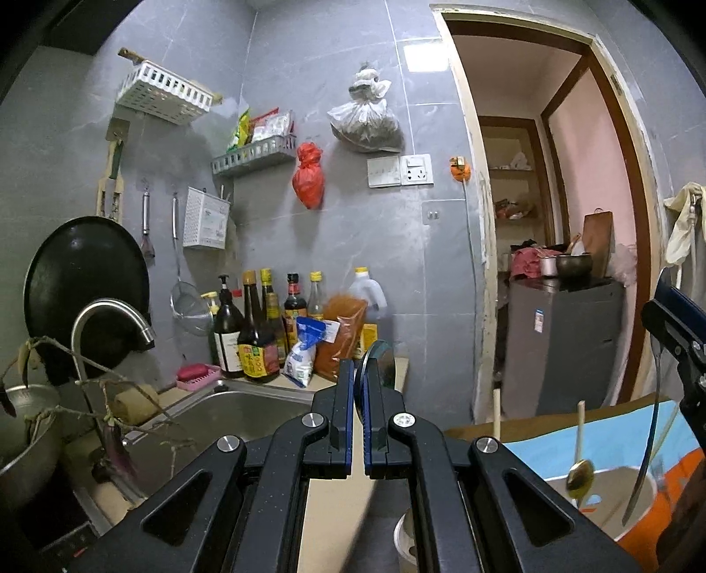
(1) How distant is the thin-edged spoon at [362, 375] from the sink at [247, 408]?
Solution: 55.8cm.
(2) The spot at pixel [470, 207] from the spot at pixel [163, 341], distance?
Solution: 84.2cm.
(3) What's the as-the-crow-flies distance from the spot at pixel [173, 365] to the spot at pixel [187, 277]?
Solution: 23.4cm.
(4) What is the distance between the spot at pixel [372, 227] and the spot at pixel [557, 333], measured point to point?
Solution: 89.9cm.
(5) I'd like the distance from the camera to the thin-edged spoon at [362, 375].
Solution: 11.0cm.
